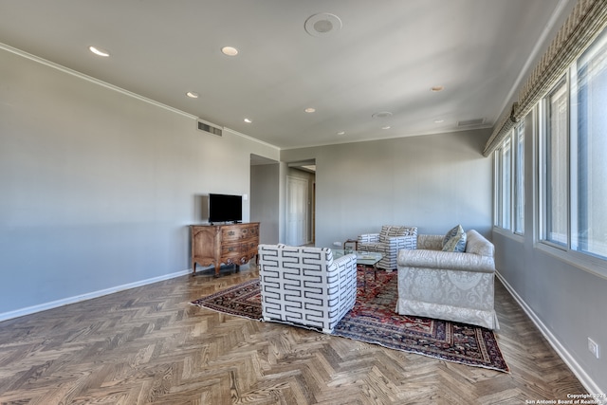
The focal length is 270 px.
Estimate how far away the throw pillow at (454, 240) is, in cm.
315.7
